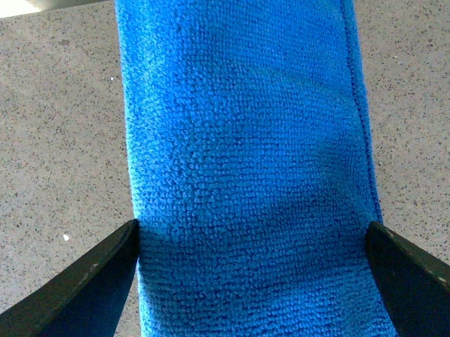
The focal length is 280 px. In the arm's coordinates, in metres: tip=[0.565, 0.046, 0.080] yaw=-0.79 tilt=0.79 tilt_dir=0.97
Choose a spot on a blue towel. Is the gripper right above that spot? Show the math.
Blue towel: pixel (254, 187)
Where the gripper would land: (249, 231)
Gap right in the image ≈ 0.003 m
Gap up in the image ≈ 0.014 m
Image right, in the arm's axes = (cos(yaw), sin(yaw)) = (cos(-0.79), sin(-0.79)) = (0.704, -0.710)
Image up, in the arm's axes = (-sin(yaw), cos(yaw)) = (0.710, 0.704)
Move = gap right × image right + gap up × image up = 0.003 × (0.704, -0.710) + 0.014 × (0.710, 0.704) = (0.012, 0.008) m
New position = tip + move = (0.565, 0.046) + (0.012, 0.008) = (0.577, 0.054) m
Length of the move = √(0.012² + 0.008²) = 0.014 m
Lined up (within 0.02 m)? 0.014 < 0.02, so yes
